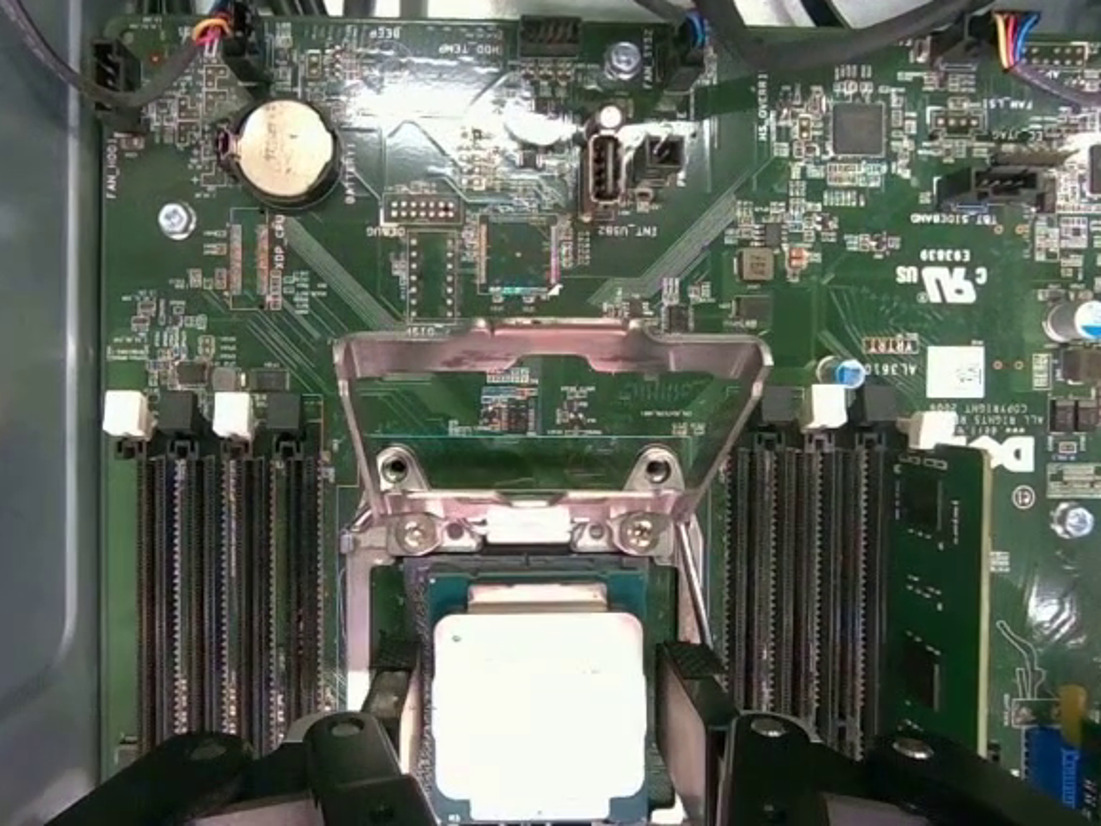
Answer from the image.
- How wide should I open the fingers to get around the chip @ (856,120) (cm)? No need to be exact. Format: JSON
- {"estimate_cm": 1}
